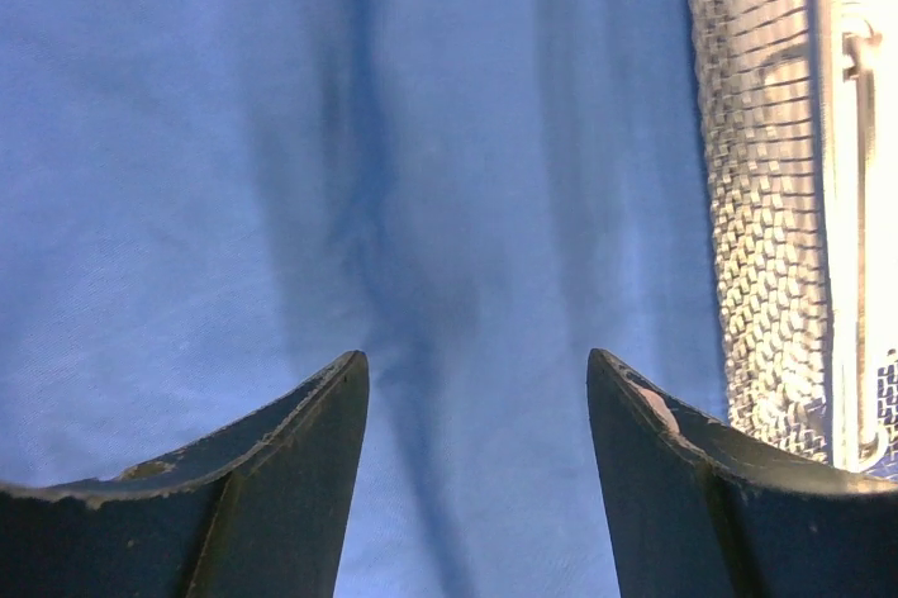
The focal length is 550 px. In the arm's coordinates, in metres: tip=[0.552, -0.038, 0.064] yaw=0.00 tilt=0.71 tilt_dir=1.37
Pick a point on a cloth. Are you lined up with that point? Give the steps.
Cloth: at (274, 179)
Spot straight below the gripper: (454, 325)
Gap right in the image ≈ -0.057 m
Gap up in the image ≈ 0.050 m
Image right, in the arm's axes = (cos(yaw), sin(yaw)) = (cos(0.00), sin(0.00)) = (1.000, 0.000)
Image up, in the arm's axes = (-sin(yaw), cos(yaw)) = (0.000, 1.000)
Move = gap right · image right + gap up · image up = -0.057 · (1.000, 0.000) + 0.050 · (0.000, 1.000) = (-0.057, 0.050) m
Goal = tip + move = (0.552, -0.038) + (-0.057, 0.050) = (0.495, 0.012) m
Distance to move = √((-0.057)² + 0.050²) = 0.076 m
Lined up (within 0.02 m)? 0.076 ≥ 0.02, so no
